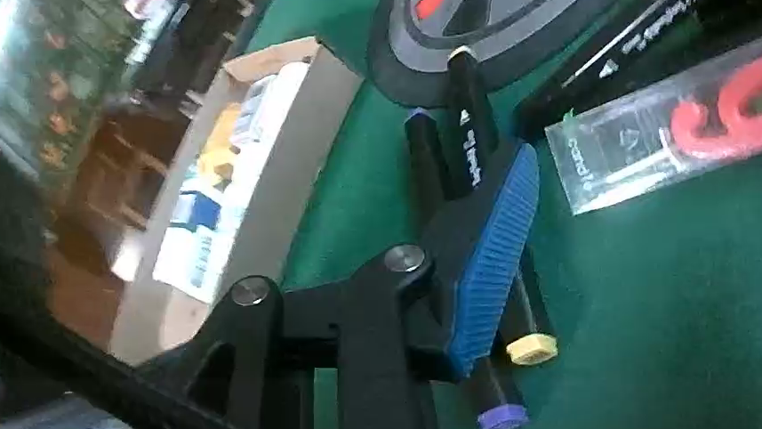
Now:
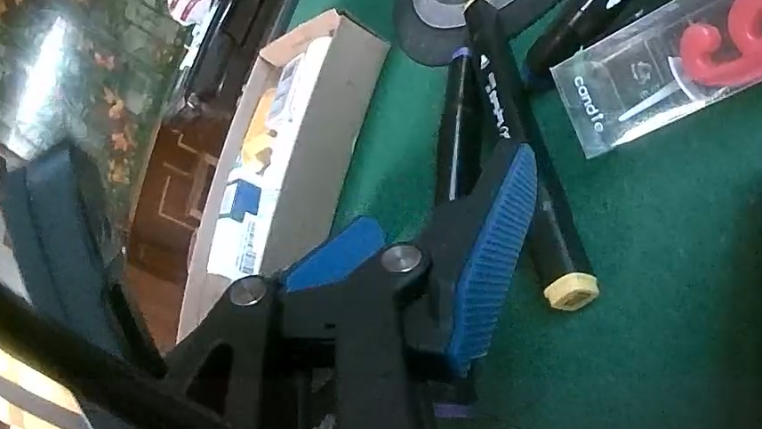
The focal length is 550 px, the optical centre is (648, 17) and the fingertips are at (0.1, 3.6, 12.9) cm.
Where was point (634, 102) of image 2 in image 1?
[620, 166]
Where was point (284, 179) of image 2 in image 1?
[251, 198]
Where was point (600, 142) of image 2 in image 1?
[587, 201]
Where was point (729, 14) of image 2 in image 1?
[719, 94]
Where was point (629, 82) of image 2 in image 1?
[615, 147]
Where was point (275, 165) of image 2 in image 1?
[238, 183]
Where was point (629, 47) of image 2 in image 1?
[619, 115]
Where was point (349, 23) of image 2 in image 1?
[327, 53]
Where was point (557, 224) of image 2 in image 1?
[525, 289]
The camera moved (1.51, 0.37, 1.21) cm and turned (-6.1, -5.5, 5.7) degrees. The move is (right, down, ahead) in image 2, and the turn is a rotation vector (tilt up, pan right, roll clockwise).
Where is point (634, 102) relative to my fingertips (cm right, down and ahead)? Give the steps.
Match in image 1: (620, 166)
Lens distortion: small
Without the rotation = (620, 166) rotated by (6.1, 5.5, -5.7) degrees = (685, 104)
Shift in x = 685 − 634 = 51 px
Pixels from centre = 685 − 648 = 37 px
Depth = (focal length × move right − pixels from centre × move ahead) ÷ shift = (550 × 1.51 − 37 × 1.21) ÷ 51 = (830.5 − 44.77) ÷ 51 = 785.73 ÷ 51 = 15.4 cm
Right of the camera = (x − centre x) × depth ÷ focal length = (634 − 648) × 15.4 ÷ 550 = -0.4 cm
Down from the camera = (y − centre y) × depth ÷ focal length = (102 − 17) × 15.4 ÷ 550 = 2.4 cm
From the fingertips = (right, down, depth) − fingertips = (-0.4, 2.4, 15.4) − (0.1, 3.6, 12.9) = (-0.5, -1.2, 2.5) cm
Between the fingers? no
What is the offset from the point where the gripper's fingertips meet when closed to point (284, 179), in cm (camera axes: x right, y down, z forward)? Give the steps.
Match in image 1: (251, 198)
Lens distortion: too large to triangulate
Depth ≈ 22.2 cm
Right of the camera ≈ -18.2 cm
Down from the camera ≈ 8.1 cm
From the fingertips = (right, down, depth) − fingertips = (-18.2, 8.1, 22.2) − (0.1, 3.6, 12.9) = (-18.3, 4.5, 9.3) cm
Between the fingers? no
